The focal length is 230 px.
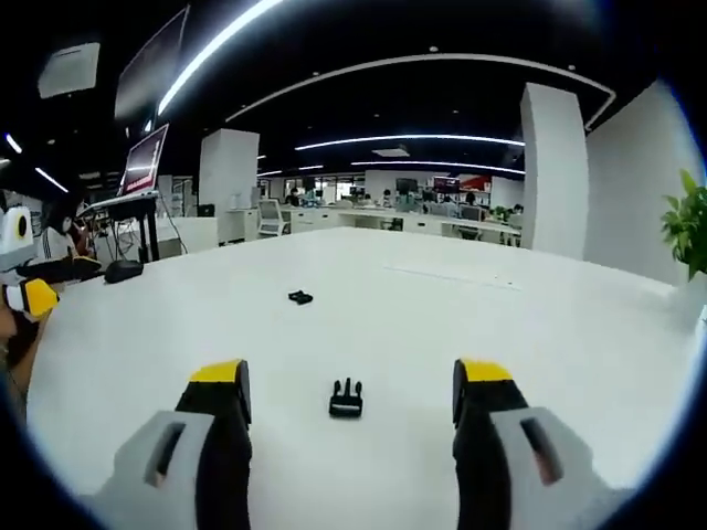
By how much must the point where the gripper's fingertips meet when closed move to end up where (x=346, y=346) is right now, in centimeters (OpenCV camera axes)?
(-1.7, 2.0, 7.4)

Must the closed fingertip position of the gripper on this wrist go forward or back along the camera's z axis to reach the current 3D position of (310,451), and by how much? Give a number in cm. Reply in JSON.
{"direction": "back", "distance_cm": 2.9}

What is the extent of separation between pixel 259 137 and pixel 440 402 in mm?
5690

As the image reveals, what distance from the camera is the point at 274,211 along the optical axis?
3.16m

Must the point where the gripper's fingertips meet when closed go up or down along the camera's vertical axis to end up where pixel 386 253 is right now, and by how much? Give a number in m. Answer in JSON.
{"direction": "up", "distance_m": 0.080}

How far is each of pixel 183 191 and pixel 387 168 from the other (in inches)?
192.06

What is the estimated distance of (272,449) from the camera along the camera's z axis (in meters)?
0.10

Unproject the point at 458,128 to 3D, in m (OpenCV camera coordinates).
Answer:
(1.980, -2.505, 3.454)

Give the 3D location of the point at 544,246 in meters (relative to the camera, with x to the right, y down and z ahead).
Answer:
(2.120, -0.181, 1.915)

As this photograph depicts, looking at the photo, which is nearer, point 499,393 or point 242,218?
point 499,393

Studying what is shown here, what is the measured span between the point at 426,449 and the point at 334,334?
14.4 centimetres

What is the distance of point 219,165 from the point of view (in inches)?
152.39

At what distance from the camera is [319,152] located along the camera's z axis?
514.2 centimetres

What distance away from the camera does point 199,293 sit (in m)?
0.29

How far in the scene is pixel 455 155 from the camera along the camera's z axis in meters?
4.43

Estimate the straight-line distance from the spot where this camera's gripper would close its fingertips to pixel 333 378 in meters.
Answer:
0.05

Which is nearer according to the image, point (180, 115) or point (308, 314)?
point (308, 314)

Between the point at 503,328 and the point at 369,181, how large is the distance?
5.35 meters

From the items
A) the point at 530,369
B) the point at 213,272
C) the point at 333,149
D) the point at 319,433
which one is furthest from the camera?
the point at 333,149

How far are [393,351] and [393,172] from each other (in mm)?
5332

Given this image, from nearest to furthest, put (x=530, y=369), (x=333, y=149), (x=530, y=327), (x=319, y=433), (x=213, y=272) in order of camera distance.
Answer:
(x=319, y=433) < (x=530, y=369) < (x=530, y=327) < (x=213, y=272) < (x=333, y=149)

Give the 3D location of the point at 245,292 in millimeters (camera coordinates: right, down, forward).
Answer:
(-154, 42, 310)

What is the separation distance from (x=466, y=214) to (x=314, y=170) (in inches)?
147.43

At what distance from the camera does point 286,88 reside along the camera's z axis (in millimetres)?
2760

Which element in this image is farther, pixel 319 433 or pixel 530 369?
pixel 530 369

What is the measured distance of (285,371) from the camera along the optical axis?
0.536 feet

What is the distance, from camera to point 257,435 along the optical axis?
4.05 inches
